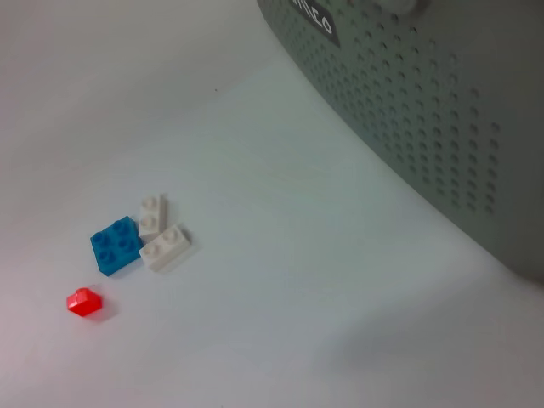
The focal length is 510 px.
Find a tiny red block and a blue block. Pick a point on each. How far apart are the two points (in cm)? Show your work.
Tiny red block: at (83, 301), depth ≈ 33.4 cm
Blue block: at (116, 245), depth ≈ 35.5 cm
Difference in the image plane ≈ 3.7 cm
Depth difference = 35.5 − 33.4 = 2.1 cm
Total distance = √(difference in the image plane² + depth difference²) = √(3.7² + 2.1²) = 4.3 cm
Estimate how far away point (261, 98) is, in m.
0.39
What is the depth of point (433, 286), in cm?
28.3
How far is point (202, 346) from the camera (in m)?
0.31
